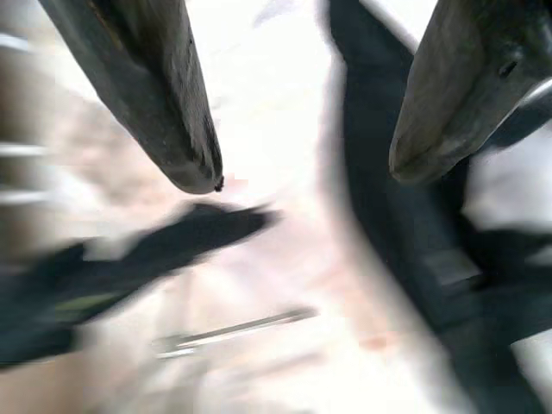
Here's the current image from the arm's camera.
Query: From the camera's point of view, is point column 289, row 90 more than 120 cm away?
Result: No
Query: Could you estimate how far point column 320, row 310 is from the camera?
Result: 100.1 cm or so.
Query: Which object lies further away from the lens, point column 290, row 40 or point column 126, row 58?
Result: Point column 290, row 40 is more distant.
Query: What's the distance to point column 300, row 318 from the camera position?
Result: About 102.7 cm.
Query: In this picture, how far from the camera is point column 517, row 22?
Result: The depth is 9.2 cm.
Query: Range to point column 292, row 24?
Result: Maybe 89.3 cm.
